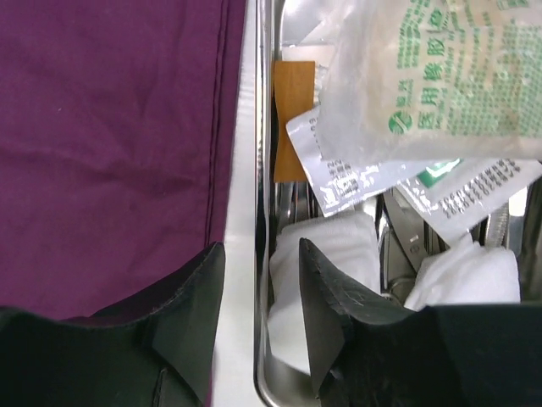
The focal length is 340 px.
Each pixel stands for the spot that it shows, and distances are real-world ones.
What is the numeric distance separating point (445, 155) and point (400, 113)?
29mm

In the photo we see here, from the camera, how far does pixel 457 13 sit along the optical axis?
12.8 cm

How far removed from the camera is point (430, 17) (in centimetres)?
12.8

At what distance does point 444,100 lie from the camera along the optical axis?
0.423ft

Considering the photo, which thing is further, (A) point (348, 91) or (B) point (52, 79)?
(B) point (52, 79)

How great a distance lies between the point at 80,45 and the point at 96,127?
0.041 meters

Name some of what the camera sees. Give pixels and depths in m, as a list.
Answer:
- tray (262, 170): 0.166 m

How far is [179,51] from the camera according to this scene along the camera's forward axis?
0.555 feet

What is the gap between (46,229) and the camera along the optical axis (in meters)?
0.194

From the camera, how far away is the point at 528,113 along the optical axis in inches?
5.30

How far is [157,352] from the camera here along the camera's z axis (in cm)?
6.3

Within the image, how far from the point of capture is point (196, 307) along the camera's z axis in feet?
0.304

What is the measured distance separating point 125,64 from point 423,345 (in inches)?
7.32

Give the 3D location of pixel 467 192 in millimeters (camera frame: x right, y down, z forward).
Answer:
(102, -7, 174)

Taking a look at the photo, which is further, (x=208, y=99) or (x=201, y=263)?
(x=208, y=99)

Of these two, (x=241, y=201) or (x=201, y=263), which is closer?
(x=201, y=263)

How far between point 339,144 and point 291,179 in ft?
0.134

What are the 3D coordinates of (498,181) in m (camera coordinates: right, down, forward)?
(0.117, -0.012, 0.171)
